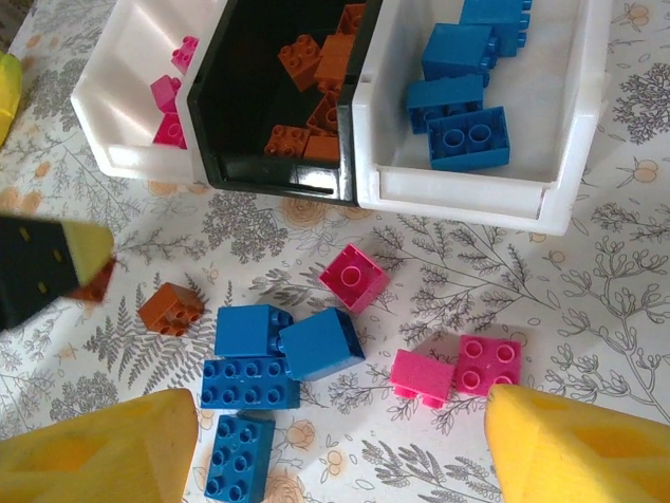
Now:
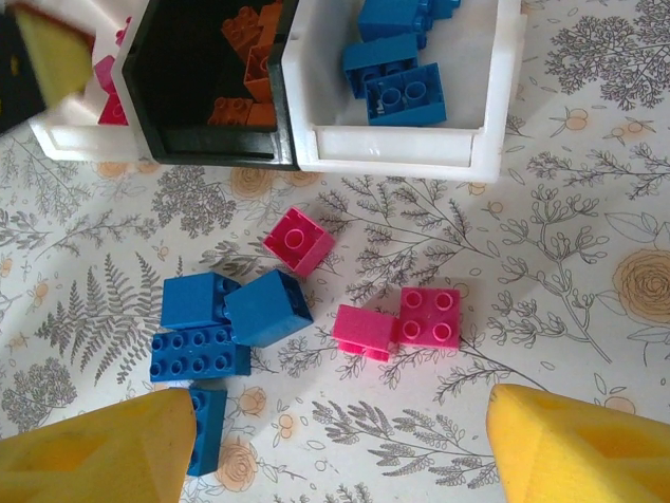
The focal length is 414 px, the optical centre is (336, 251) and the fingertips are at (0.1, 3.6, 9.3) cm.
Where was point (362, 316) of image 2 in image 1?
[420, 362]
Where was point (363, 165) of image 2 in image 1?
[424, 207]
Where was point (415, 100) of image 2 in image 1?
[479, 144]
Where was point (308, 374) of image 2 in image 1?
[358, 412]
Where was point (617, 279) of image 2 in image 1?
out of view
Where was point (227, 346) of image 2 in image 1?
[280, 379]
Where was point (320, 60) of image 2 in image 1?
[385, 99]
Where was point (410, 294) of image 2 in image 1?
[470, 343]
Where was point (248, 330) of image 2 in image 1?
[305, 367]
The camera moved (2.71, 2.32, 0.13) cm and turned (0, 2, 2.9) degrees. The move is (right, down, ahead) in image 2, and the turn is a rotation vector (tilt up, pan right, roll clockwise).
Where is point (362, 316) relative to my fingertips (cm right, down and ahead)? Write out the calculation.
Match in image 1: (420, 362)
Lens distortion: small
Corrected for the turn = (420, 362) rotated by (0, -2, -2.9) degrees = (411, 357)
Disparity in x = 411 - 362 = 49 px
Pixels from centre = 411 - 336 = 75 px
Depth = (focal length * move right - pixels from centre * move ahead) / disparity = (414 * 2.71 - 75 * 0.13) / 49 = (1121.94 - 9.75) / 49 = 1112.19 / 49 = 22.7 cm
Right of the camera = (x - centre x) * depth / focal length = (362 - 336) * 22.7 / 414 = 1.4 cm
Down from the camera = (y - centre y) * depth / focal length = (316 - 251) * 22.7 / 414 = 3.6 cm
From the fingertips = (right, down, depth) - fingertips = (1.4, 3.6, 22.7) - (0.1, 3.6, 9.3) = (1.3, 0.0, 13.4) cm
Between the fingers? no
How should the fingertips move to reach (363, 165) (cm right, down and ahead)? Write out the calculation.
Match in image 1: (424, 207)
Lens distortion: small
Corrected for the turn = (424, 207) rotated by (0, -2, -2.9) degrees = (407, 203)
Disparity in x = 407 - 363 = 44 px
Pixels from centre = 407 - 336 = 71 px
Depth = (focal length * move right - pixels from centre * move ahead) / disparity = (414 * 2.71 - 71 * 0.13) / 44 = (1121.94 - 9.23) / 44 = 1112.71 / 44 = 25.3 cm
Right of the camera = (x - centre x) * depth / focal length = (363 - 336) * 25.3 / 414 = 1.7 cm
Down from the camera = (y - centre y) * depth / focal length = (165 - 251) * 25.3 / 414 = -5.3 cm
From the fingertips = (right, down, depth) - fingertips = (1.7, -5.3, 25.3) - (0.1, 3.6, 9.3) = (1.6, -8.9, 16.0) cm
Between the fingers? no
